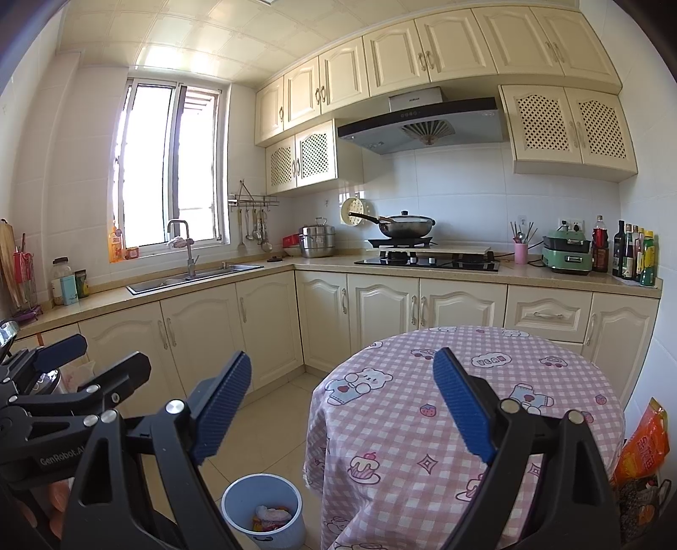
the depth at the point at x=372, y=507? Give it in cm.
20.5 cm
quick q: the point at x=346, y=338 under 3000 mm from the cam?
Yes
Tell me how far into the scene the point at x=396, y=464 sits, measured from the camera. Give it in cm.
25.1 cm
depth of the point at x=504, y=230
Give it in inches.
51.3 in
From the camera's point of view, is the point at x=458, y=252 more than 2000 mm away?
No
